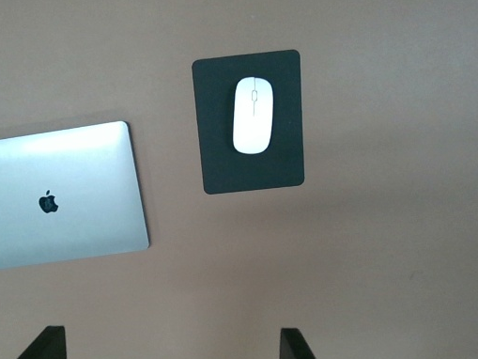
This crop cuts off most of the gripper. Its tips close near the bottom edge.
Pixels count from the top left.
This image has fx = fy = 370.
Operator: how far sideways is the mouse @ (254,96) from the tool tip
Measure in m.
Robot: Right: 0.096 m
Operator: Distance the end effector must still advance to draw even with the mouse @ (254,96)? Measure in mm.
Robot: 390 mm
